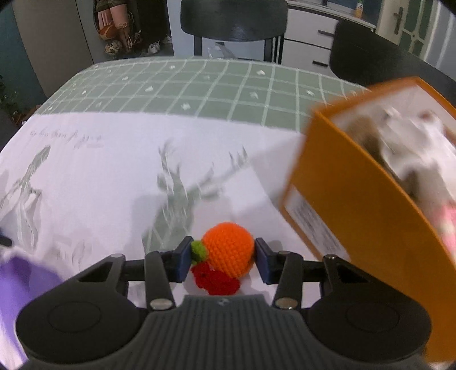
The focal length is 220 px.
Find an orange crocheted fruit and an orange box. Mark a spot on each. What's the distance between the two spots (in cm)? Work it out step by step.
Orange crocheted fruit: at (228, 243), depth ~ 12.3 cm
Orange box: at (385, 235), depth ~ 8.6 cm
Offset in the image plane ~ 8.1 cm
Depth offset = 12.3 - 8.6 = 3.7 cm
Straight-line distance = sqrt(offset in the image plane**2 + depth offset**2) = sqrt(8.1**2 + 3.7**2) = 8.9 cm
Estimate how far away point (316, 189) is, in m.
0.126
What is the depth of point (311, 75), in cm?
35.1
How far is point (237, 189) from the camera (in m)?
0.210
